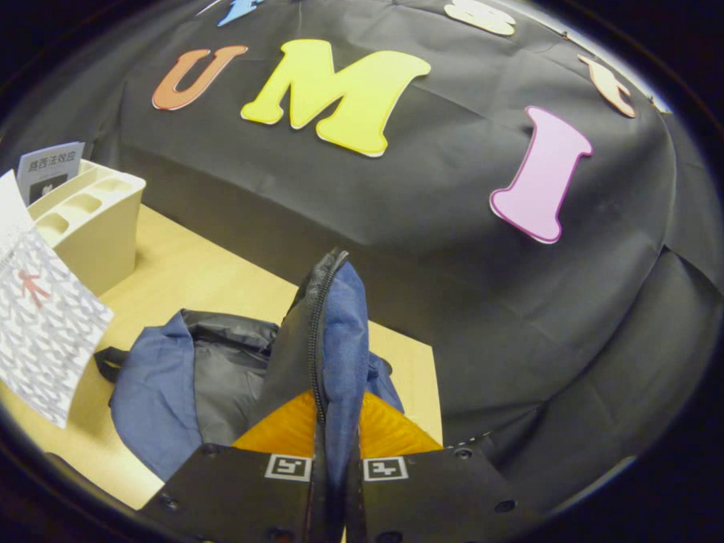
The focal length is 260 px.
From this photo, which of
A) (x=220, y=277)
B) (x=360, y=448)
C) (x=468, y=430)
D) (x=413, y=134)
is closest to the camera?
(x=360, y=448)

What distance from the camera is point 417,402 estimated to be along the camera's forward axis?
434 mm

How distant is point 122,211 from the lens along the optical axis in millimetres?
268

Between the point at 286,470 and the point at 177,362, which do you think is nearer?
the point at 286,470

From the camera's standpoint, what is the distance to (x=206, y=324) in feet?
1.099

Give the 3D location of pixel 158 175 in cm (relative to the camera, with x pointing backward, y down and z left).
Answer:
(-53.4, -32.8, 55.2)

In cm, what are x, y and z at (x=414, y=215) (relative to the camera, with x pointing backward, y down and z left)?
(-48.4, -12.0, -9.9)

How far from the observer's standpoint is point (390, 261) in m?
0.527

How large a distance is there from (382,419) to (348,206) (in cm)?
46.2

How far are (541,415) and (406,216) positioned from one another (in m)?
0.678

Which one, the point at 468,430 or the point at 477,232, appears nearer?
the point at 477,232

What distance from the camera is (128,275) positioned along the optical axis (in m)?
0.363

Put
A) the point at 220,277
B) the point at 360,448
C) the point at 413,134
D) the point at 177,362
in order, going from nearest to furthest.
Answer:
the point at 360,448 → the point at 177,362 → the point at 413,134 → the point at 220,277

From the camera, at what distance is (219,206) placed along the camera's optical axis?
557 mm

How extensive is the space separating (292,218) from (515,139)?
1.617 ft

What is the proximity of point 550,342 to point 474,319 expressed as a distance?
211mm

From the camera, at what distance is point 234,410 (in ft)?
0.886

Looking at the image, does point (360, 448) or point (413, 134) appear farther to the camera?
point (413, 134)

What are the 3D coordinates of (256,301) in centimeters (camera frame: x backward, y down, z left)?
(-50.2, 6.6, 21.2)

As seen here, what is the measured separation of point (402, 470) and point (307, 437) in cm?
4.2

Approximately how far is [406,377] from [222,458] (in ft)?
1.586

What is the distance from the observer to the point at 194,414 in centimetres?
22.5

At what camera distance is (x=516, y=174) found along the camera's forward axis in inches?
16.10
